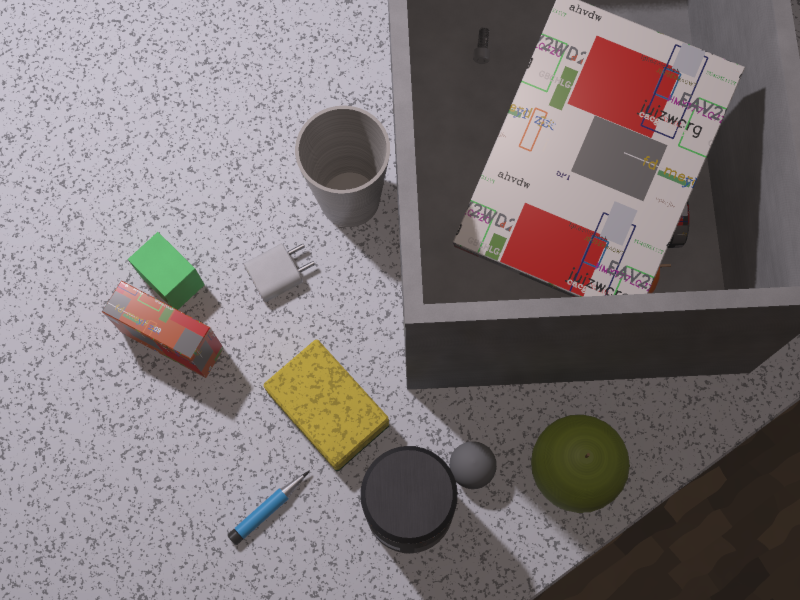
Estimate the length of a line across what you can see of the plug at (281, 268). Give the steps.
Real span ≈ 3.9 cm
Edge pixels: (271, 249), (291, 288)
Span in pixels = √((291 − 271)² + (288 − 249)²) = 44 px
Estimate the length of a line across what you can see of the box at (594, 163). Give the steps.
Real span ≈ 21.0 cm
Edge pixels: (543, 284), (652, 30)
Span in pixels = √((652 − 543)² + (284 − 30)²) = 276 px
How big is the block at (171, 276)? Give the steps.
Real span ≈ 6.3 cm
Edge pixels: (141, 246), (191, 296)
Span in pixels = √((191 − 141)² + (296 − 246)²) = 71 px
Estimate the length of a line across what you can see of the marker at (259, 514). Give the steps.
Real span ≈ 8.7 cm
Edge pixels: (231, 540), (309, 470)
Span in pixels = √((309 − 231)² + (540 − 470)²) = 105 px
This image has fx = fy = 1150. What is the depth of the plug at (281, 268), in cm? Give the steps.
Distance = focal length × real span ÷ span in pixels = 1150 × 3.9 ÷ 44 = 101.9 cm
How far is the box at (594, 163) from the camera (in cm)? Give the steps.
Distance = focal length × real span ÷ span in pixels = 1150 × 21.0 ÷ 276 = 87.5 cm
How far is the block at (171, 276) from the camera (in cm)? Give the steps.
Distance = focal length × real span ÷ span in pixels = 1150 × 6.3 ÷ 71 = 102.0 cm
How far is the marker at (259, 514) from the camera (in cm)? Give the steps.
Distance = focal length × real span ÷ span in pixels = 1150 × 8.7 ÷ 105 = 95.3 cm
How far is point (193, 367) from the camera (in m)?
0.986
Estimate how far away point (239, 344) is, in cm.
102.1
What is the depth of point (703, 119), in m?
0.873
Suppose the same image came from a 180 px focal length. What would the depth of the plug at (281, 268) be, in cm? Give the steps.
Distance = focal length × real span ÷ span in pixels = 180 × 3.9 ÷ 44 = 16.0 cm
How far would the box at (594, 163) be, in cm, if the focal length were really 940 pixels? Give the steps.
Distance = focal length × real span ÷ span in pixels = 940 × 21.0 ÷ 276 = 71.5 cm
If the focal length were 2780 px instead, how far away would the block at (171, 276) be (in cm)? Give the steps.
Distance = focal length × real span ÷ span in pixels = 2780 × 6.3 ÷ 71 = 246.7 cm
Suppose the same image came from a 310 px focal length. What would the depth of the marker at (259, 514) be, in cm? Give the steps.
Distance = focal length × real span ÷ span in pixels = 310 × 8.7 ÷ 105 = 25.7 cm
